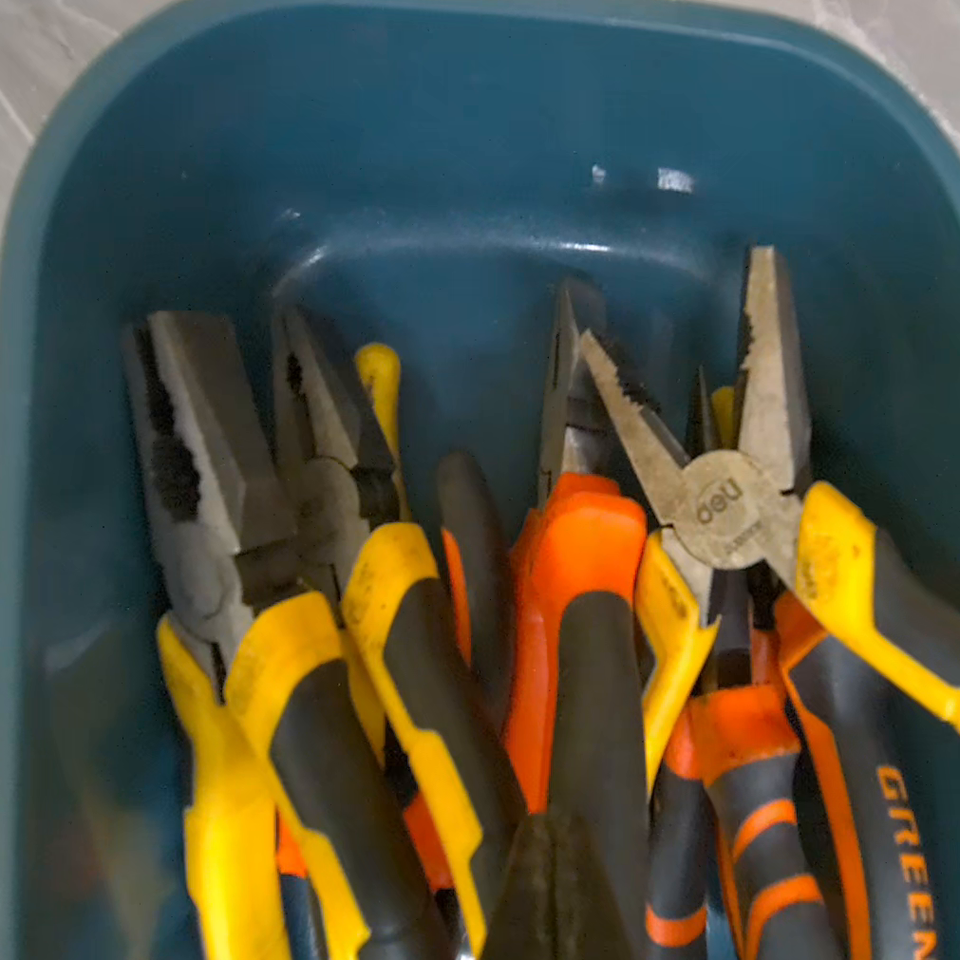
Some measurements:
How long is a straight line from the fingertips to the plier at column 739, row 505?
Answer: about 61 millimetres
how do i move the hand so it points straight at the pliers at column 365, row 557, left/right and up/down
Answer: left by 35 millimetres, up by 22 millimetres
what's the forward distance to the pliers at column 365, row 557 from the fingertips along the gripper's pointing direction
Answer: about 41 millimetres
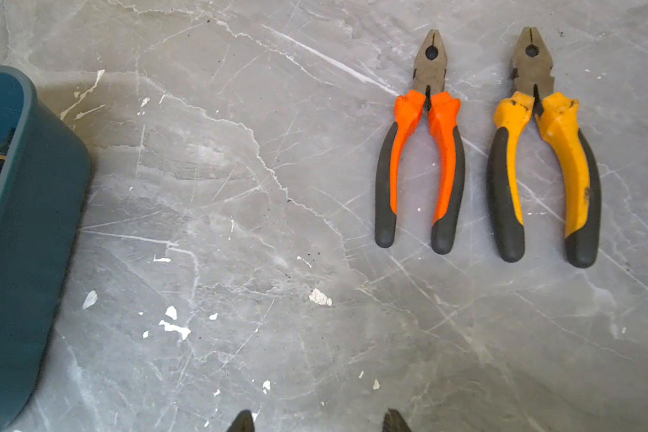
How long is a straight line from the fingertips to the pliers at column 555, row 108?
Answer: about 228 millimetres
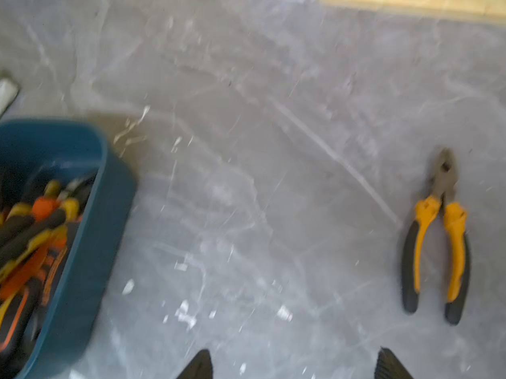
How long is a straight line from the fingertips to the yellow-orange pliers?
Answer: about 263 millimetres
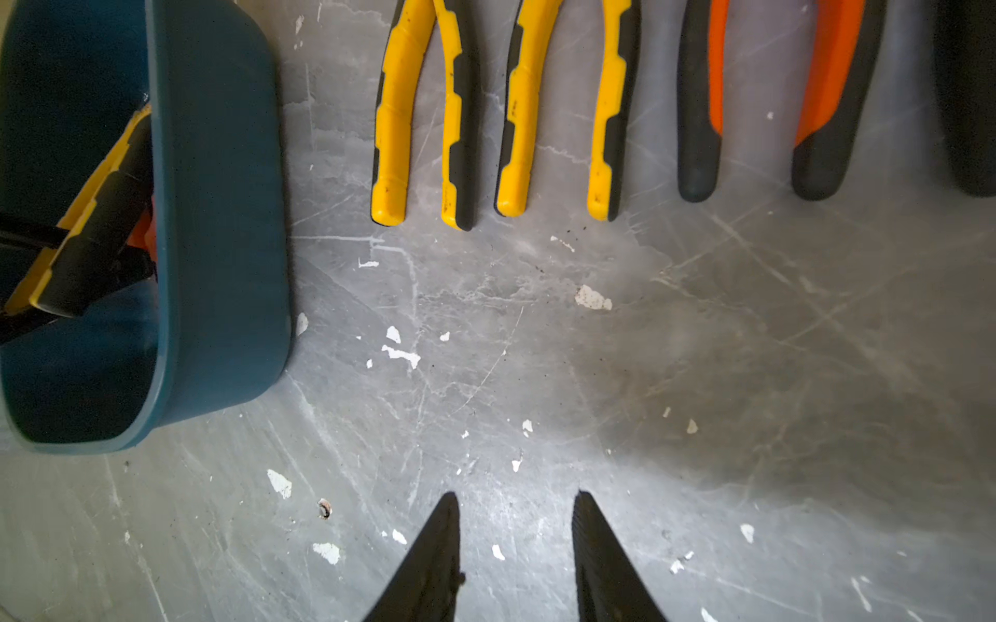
How long is a straight line from the fingertips to the pliers at column 842, row 85?
Answer: about 151 millimetres
